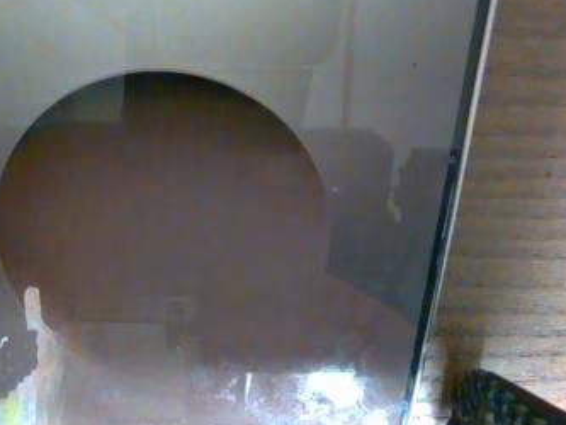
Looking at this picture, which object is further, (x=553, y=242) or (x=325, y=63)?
(x=553, y=242)

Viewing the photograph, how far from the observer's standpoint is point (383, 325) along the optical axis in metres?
0.088

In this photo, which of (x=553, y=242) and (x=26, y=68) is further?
(x=553, y=242)

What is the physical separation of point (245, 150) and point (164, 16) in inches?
0.79

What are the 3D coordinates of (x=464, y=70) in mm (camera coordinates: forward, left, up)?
(75, -23, 18)

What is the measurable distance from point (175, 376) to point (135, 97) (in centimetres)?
4.4

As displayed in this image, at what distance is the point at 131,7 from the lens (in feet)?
0.212

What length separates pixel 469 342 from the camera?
0.100m

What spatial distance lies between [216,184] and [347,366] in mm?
37

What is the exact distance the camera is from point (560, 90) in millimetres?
85

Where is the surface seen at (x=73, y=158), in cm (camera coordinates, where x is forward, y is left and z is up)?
(7.1, 2.8, 0.7)

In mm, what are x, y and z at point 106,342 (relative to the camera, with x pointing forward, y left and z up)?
(82, 27, -20)

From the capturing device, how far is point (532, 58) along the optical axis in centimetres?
8.2

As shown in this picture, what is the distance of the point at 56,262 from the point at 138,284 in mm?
12

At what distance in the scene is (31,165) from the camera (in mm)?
70

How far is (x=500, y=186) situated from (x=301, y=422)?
4.9 centimetres

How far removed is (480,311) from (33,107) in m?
0.077

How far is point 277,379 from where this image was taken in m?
0.089

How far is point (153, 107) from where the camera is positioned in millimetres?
70

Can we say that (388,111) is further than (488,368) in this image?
No

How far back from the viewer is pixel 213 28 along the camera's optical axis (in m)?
0.067
